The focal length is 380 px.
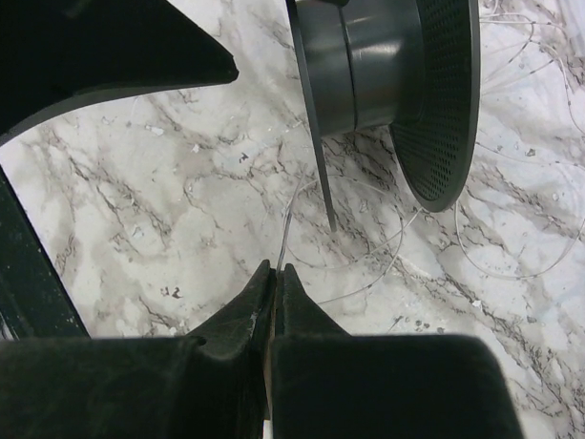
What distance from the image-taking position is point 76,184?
1.175 feet

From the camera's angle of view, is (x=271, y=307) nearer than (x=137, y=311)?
Yes

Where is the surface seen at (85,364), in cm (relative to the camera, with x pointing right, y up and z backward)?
(-1.8, -1.3, -3.3)

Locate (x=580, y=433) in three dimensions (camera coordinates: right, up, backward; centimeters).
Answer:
(22.9, -17.0, -29.1)

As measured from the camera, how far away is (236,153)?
0.341 meters

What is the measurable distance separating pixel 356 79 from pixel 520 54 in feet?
0.697

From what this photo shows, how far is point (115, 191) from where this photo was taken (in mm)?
353

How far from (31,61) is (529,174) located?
0.339 meters

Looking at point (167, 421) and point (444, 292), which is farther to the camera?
point (444, 292)

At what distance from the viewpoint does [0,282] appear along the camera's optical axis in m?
0.361

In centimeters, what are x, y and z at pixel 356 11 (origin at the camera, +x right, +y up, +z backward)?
(3.3, 10.6, -19.1)

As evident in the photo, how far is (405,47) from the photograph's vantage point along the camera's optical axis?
0.628 feet

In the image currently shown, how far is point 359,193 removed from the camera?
0.325m

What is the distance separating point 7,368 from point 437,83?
0.641 feet

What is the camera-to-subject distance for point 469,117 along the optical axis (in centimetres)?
15.3

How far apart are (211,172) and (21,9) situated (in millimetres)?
236

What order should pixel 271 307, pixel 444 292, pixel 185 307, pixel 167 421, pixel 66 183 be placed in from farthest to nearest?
pixel 66 183, pixel 185 307, pixel 444 292, pixel 271 307, pixel 167 421

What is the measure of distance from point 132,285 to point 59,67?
269 millimetres

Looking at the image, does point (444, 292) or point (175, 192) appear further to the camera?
point (175, 192)

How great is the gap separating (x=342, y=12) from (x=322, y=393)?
0.202 metres

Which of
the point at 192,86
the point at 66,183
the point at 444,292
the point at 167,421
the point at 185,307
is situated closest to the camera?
the point at 167,421

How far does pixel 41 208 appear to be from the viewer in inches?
14.21

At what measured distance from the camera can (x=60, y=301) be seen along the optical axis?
13.87 inches
